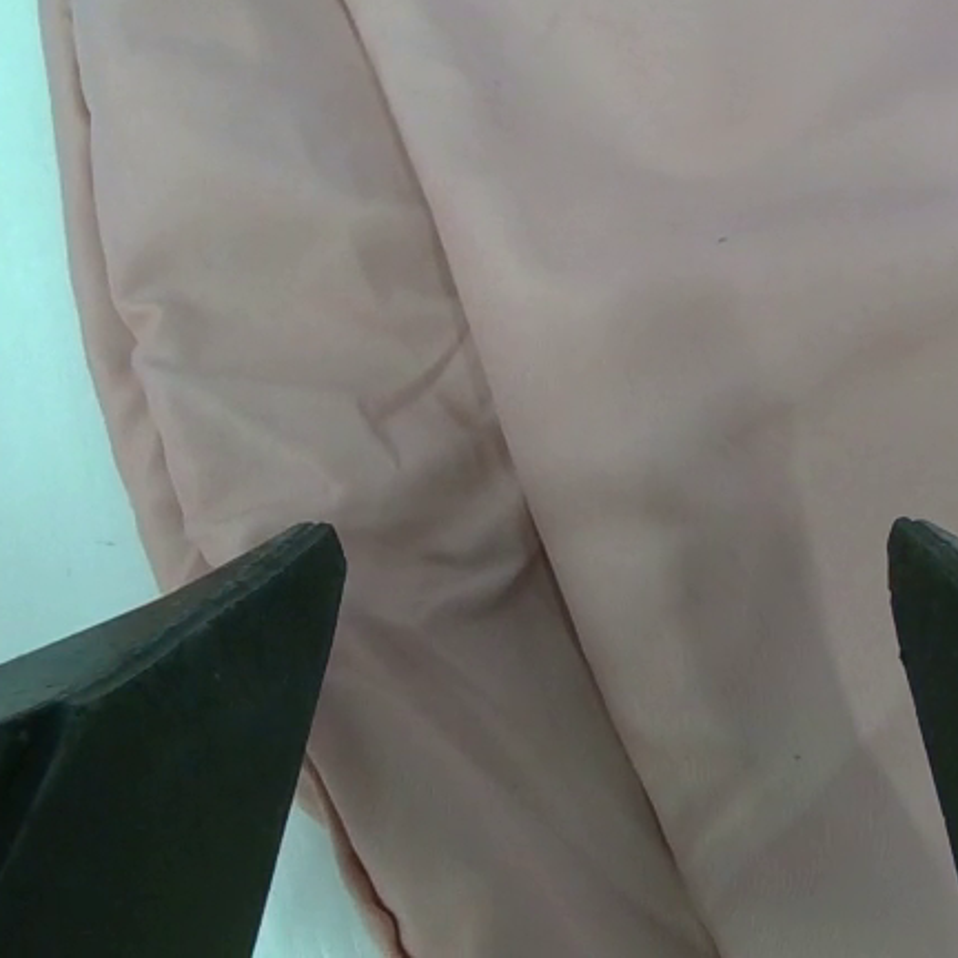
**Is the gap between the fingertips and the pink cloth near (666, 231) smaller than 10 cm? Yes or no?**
yes

